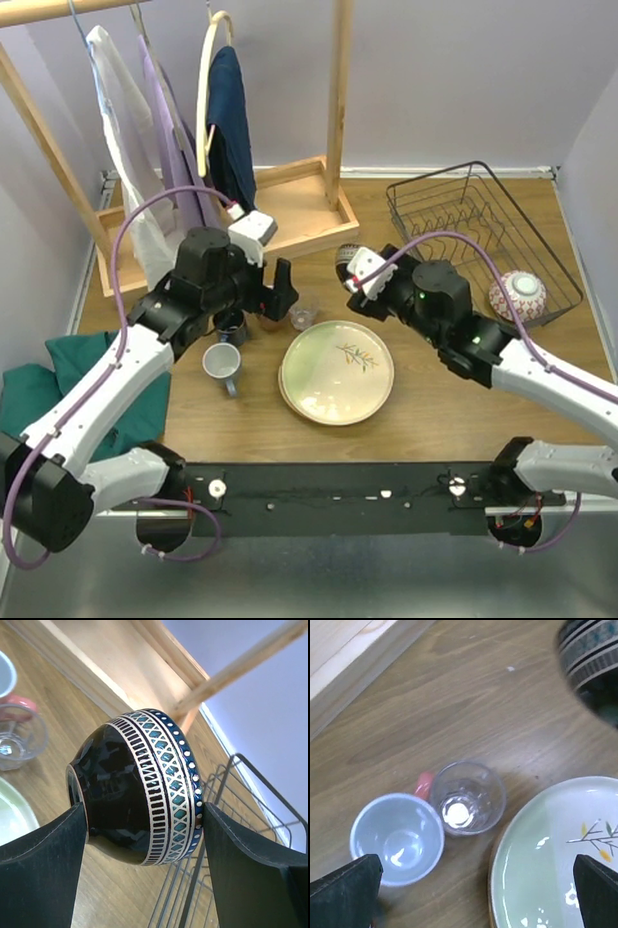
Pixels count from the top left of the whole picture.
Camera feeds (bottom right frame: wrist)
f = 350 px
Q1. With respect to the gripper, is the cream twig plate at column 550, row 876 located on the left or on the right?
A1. Right

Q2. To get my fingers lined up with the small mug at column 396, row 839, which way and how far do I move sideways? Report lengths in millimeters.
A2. 85mm to the left

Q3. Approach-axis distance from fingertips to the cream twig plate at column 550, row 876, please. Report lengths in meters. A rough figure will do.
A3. 0.08m

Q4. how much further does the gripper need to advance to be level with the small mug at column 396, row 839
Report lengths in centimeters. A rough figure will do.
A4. 12cm

